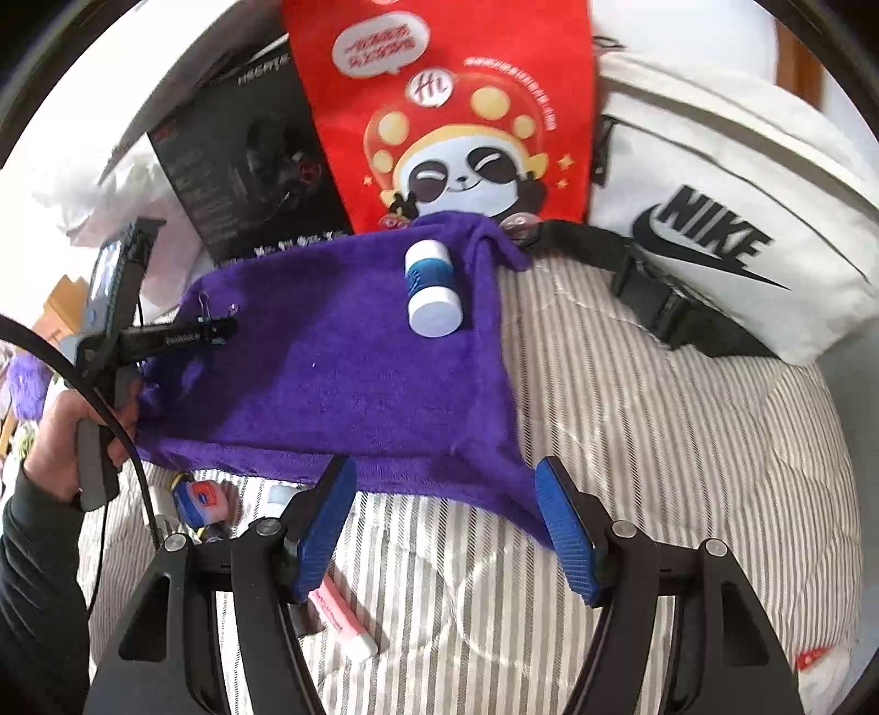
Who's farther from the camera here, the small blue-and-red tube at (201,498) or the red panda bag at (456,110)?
red panda bag
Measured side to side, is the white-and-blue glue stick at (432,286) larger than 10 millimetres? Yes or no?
yes
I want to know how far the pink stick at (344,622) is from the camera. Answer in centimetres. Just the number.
13.6
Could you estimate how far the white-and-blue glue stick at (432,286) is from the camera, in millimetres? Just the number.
223
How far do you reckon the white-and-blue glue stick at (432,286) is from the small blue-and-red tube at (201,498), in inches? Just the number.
8.5
